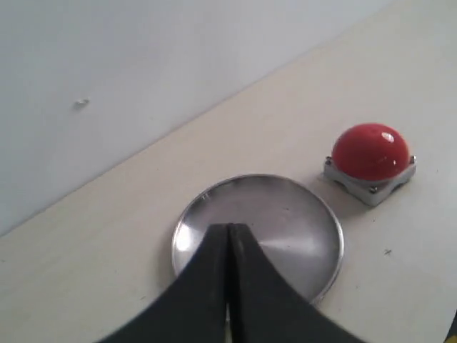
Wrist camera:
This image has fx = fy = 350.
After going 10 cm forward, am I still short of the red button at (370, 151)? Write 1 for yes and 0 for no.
1

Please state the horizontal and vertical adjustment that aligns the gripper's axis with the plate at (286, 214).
Right: 7.4 cm / down: 15.5 cm.

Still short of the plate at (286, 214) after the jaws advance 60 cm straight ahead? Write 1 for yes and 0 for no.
0

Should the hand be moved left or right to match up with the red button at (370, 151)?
Right.

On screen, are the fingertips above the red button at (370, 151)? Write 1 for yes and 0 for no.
0.

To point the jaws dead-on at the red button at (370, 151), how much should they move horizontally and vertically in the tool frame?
Right: 16.7 cm / down: 6.9 cm.

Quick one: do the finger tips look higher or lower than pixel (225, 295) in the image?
Higher.

